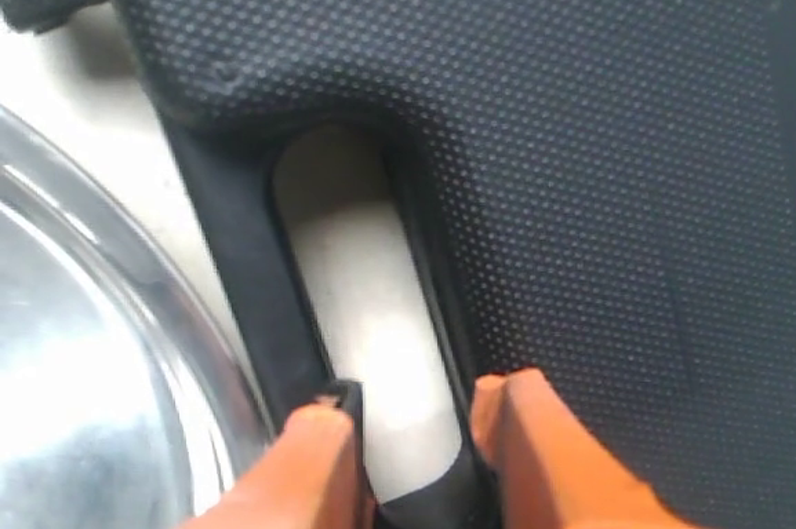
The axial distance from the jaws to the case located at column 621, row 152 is 2.3cm.
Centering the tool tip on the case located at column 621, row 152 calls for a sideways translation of 3.5cm right.
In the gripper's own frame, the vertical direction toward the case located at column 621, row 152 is up.
